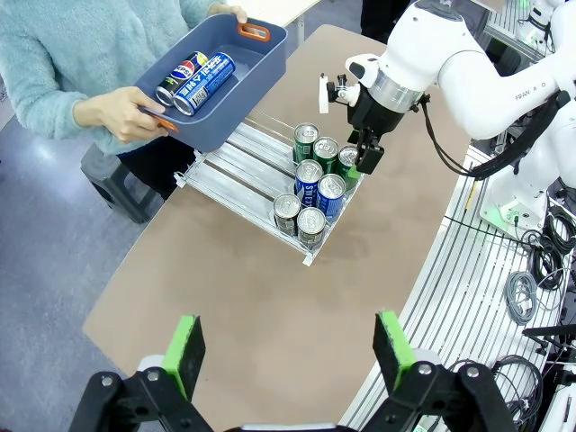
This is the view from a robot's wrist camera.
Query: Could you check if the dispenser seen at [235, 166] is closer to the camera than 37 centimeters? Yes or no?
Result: no
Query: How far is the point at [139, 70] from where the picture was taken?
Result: 60.2 centimeters
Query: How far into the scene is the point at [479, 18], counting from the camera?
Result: 240.1 centimeters
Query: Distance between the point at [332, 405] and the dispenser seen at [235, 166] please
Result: 58.2 centimeters
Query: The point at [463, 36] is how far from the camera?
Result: 34.7 centimeters
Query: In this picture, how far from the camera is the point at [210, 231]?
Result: 72.0 centimeters
